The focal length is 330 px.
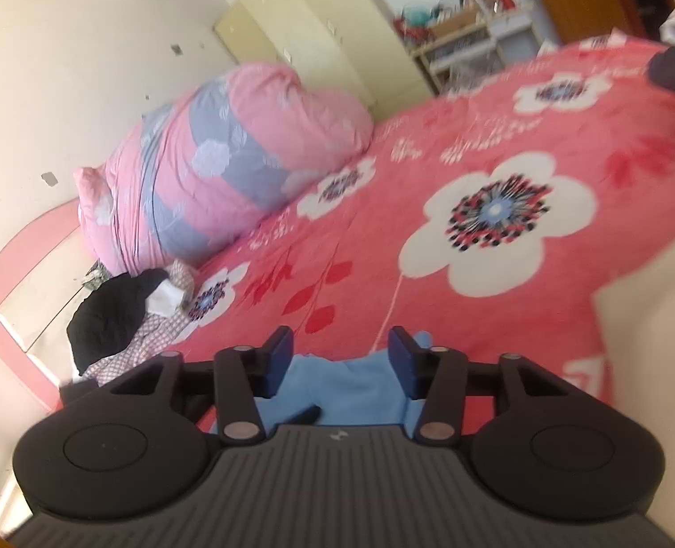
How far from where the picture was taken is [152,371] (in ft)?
0.260

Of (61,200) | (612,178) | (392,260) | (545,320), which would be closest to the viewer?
(545,320)

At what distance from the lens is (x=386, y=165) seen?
0.697 metres

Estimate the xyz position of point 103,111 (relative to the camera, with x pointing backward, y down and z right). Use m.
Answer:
(-1.189, -0.782, -1.154)

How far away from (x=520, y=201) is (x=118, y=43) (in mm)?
2116

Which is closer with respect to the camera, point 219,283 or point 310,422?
point 310,422

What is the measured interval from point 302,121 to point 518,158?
1.962ft

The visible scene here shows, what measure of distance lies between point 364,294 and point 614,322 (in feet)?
0.922

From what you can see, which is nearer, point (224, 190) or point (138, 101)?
point (224, 190)

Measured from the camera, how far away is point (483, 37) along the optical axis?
1435mm

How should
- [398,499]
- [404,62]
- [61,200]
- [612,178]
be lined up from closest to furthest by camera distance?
1. [398,499]
2. [612,178]
3. [61,200]
4. [404,62]

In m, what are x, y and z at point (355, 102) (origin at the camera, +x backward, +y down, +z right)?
(-1.104, -0.626, 0.068)

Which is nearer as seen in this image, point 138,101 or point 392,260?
point 392,260

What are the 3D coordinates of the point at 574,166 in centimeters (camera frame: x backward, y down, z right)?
(-30.9, -12.5, 28.5)

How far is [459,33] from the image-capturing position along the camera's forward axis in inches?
56.55

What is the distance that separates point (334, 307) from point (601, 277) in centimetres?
29.5

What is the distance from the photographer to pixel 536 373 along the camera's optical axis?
2.98 inches

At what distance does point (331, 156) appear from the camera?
2.832ft

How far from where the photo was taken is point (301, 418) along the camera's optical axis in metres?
0.254

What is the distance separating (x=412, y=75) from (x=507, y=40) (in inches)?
25.58

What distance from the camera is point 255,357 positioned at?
0.319 feet

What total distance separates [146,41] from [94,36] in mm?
367

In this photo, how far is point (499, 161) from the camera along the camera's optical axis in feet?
1.386
